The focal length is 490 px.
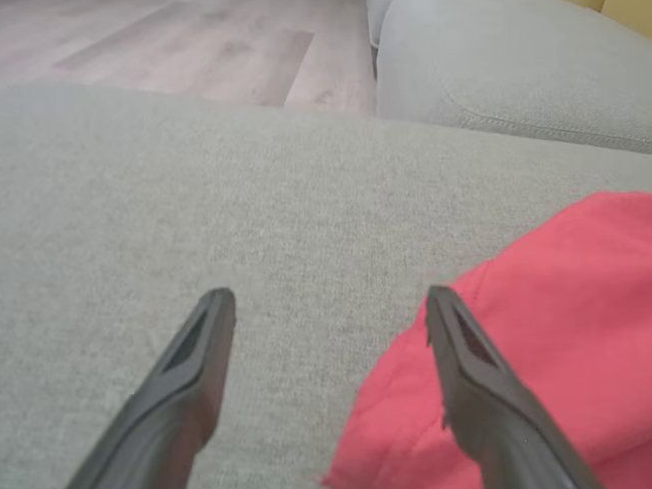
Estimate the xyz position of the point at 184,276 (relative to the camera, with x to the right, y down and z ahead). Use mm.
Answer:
(-58, 13, 203)

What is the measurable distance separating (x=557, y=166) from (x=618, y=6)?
4.378 feet

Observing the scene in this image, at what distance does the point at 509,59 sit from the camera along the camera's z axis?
2.187ft

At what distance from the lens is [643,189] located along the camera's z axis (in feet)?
1.041

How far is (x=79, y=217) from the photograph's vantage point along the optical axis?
232 millimetres

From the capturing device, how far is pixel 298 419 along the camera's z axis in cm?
15.6

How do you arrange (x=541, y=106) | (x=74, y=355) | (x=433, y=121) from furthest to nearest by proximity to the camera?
(x=433, y=121) > (x=541, y=106) > (x=74, y=355)

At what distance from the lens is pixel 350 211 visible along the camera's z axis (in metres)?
0.255

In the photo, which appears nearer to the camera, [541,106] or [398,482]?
[398,482]

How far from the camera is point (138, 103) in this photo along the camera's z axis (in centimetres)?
36.9

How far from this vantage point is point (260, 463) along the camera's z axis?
0.145 meters

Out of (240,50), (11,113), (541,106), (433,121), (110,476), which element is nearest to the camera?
(110,476)

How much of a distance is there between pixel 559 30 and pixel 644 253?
2.603 ft

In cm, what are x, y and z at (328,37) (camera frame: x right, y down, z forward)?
(0.8, -89.5, 217.3)

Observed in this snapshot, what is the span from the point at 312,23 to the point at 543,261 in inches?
94.32

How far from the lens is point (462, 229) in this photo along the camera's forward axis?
0.249 m

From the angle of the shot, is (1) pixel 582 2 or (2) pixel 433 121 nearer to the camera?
(2) pixel 433 121

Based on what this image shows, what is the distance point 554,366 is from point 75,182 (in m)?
0.239

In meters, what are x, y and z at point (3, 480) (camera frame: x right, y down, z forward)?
(-0.091, 0.066, 0.134)

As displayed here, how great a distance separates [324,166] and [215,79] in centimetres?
138.5

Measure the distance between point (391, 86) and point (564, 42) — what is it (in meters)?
0.310

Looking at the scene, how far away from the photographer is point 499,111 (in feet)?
1.872

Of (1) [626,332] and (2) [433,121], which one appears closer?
(1) [626,332]
